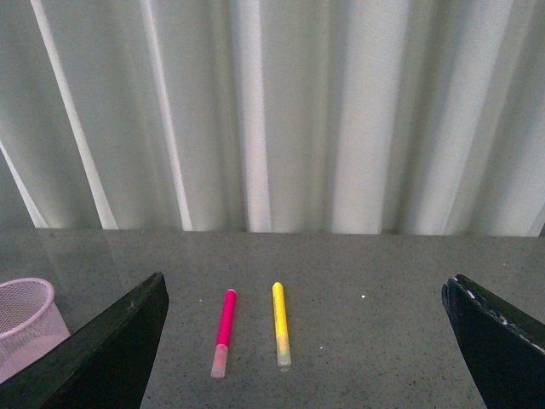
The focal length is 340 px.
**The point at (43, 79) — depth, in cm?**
Approximately 56.3cm.

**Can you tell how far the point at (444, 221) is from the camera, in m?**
0.619m or so.

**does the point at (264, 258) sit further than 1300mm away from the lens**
No.

